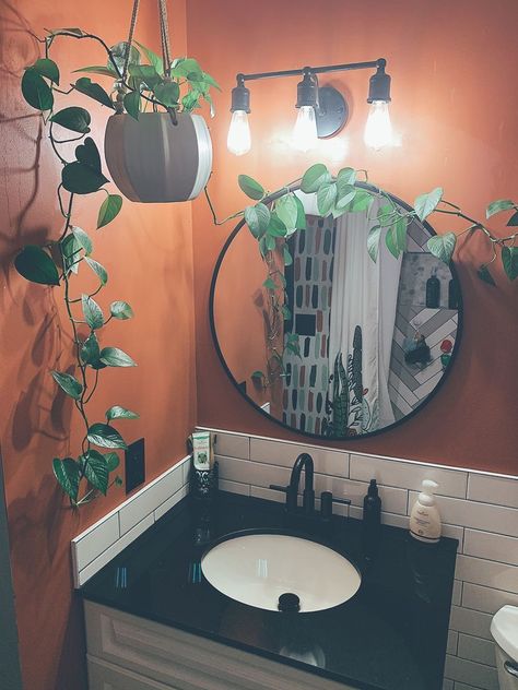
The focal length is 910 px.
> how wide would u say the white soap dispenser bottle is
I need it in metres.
It's about 0.07 m across.
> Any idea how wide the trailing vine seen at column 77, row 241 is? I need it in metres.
Close to 0.18 m.
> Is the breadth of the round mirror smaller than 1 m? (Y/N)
Y
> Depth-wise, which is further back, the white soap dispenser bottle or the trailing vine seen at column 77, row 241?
The more distant is the white soap dispenser bottle.
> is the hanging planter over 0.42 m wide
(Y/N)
N
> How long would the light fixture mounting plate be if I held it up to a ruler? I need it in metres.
Approximately 0.12 m.
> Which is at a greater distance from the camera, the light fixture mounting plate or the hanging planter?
That would be the light fixture mounting plate.
